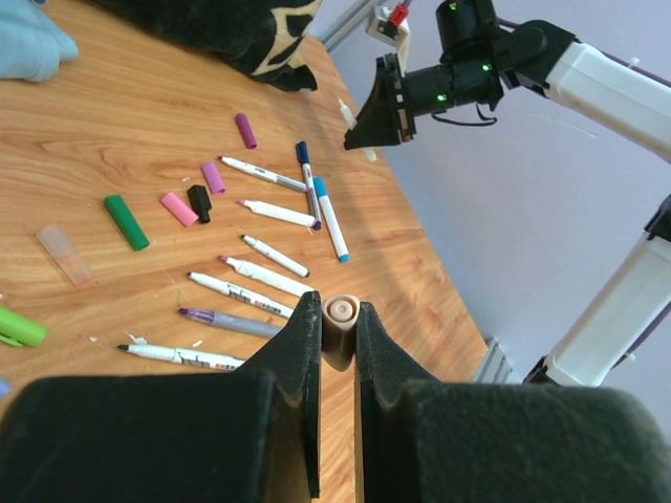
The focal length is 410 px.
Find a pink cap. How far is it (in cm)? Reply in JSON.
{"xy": [171, 201], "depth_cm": 33.0}
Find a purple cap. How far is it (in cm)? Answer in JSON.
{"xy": [245, 130], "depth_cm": 46.2}
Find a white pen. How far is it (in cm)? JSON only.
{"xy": [241, 293], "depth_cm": 34.1}
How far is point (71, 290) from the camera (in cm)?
24.4
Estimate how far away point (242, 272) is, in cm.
36.0
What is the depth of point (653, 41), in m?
0.647
